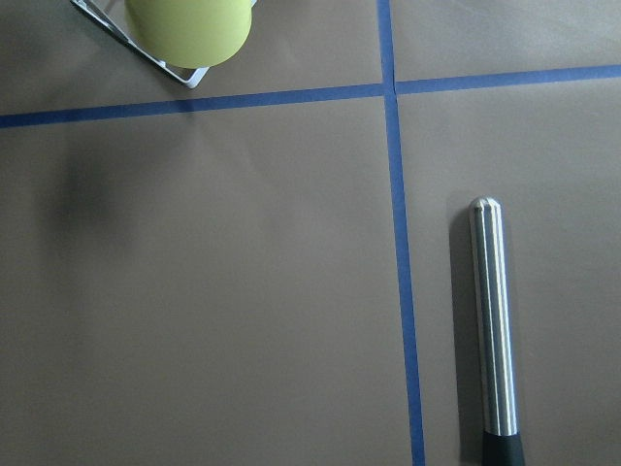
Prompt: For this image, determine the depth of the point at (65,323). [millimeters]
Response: The range from the camera to the point at (65,323) is 350 mm.

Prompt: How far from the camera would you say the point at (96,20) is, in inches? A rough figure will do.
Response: Looking through the camera, the point at (96,20) is about 13 in away.

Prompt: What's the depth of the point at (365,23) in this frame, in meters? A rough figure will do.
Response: The estimated depth of the point at (365,23) from the camera is 0.35 m.

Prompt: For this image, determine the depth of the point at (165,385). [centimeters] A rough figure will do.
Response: The point at (165,385) appears at a camera distance of 35 cm.

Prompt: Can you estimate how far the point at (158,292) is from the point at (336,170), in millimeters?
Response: The distance of the point at (336,170) from the point at (158,292) is about 167 mm.

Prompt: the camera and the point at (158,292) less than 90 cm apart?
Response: yes

